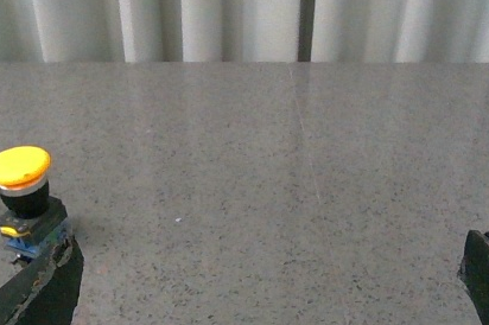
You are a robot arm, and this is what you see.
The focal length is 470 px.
lateral delta fingertips to the yellow button at pixel (18, 166)
left 5.2 in

Determine if the end effector, advanced 20 in along its pointing direction, would still be short of the yellow button at pixel (18, 166).
no

